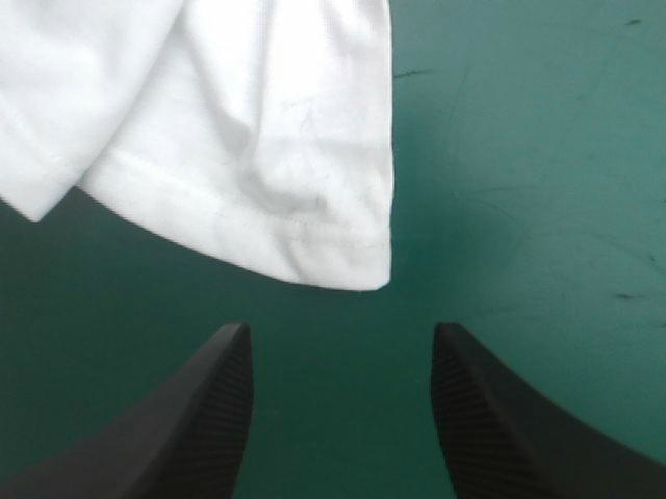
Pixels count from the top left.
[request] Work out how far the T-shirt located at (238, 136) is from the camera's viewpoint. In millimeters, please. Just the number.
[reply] 173
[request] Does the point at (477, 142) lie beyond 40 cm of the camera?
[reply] No.
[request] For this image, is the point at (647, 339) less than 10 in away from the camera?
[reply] Yes.
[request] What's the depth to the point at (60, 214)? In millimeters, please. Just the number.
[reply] 194
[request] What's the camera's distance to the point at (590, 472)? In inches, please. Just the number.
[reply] 2.5
